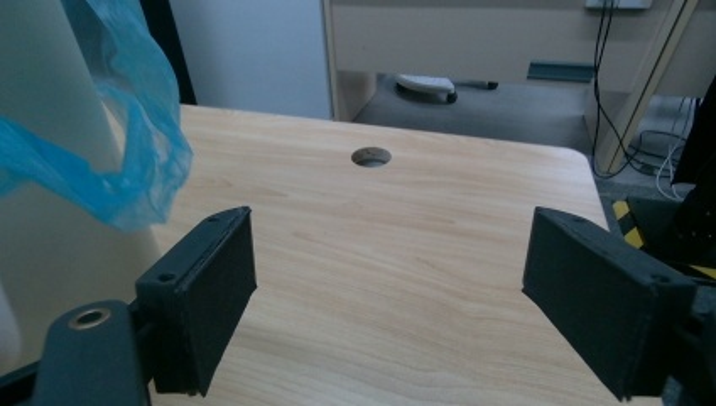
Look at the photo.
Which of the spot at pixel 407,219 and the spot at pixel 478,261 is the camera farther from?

The spot at pixel 407,219 is farther.

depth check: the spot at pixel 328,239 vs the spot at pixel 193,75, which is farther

My answer is the spot at pixel 193,75.

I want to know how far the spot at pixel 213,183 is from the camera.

It's roughly 42.5 centimeters from the lens.

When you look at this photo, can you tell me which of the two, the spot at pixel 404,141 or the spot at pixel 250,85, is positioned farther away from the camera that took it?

the spot at pixel 250,85

